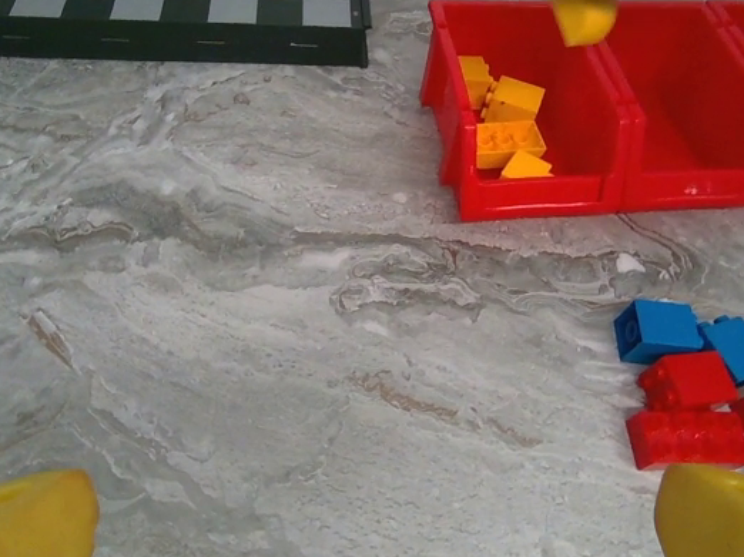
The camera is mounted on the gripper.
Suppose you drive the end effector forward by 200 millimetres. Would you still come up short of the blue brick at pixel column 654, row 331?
Yes
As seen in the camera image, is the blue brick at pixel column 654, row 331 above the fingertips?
Yes
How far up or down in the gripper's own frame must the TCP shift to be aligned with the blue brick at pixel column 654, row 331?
0.105 metres down
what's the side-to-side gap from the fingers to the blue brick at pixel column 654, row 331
0.180 metres to the right
